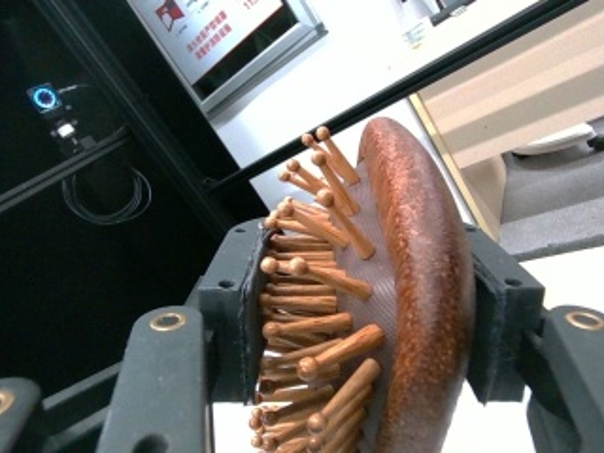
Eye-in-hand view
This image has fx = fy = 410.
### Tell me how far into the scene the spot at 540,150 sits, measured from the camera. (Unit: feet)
5.3 feet

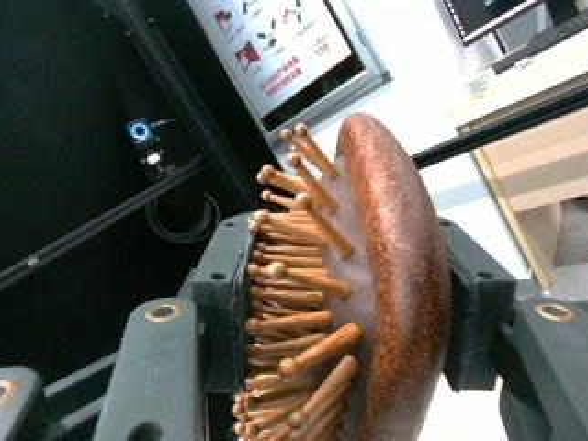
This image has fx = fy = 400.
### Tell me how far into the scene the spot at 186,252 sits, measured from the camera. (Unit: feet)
4.9 feet

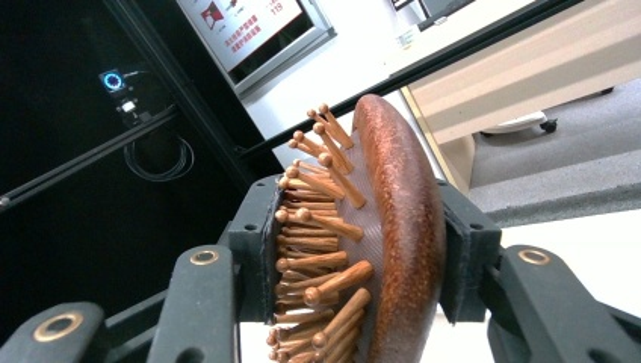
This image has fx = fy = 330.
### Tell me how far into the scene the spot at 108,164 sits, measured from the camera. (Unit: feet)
4.1 feet

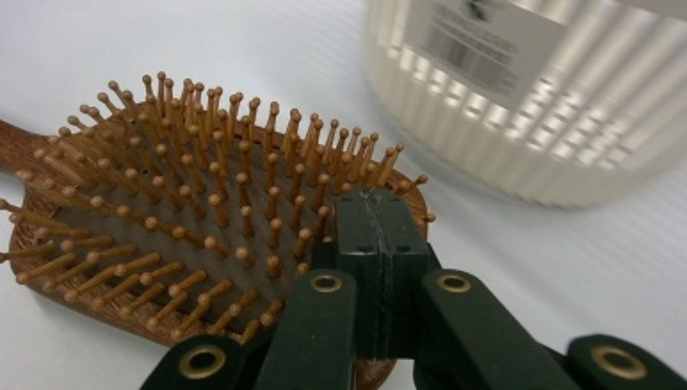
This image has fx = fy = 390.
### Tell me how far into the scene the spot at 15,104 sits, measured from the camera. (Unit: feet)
0.5 feet

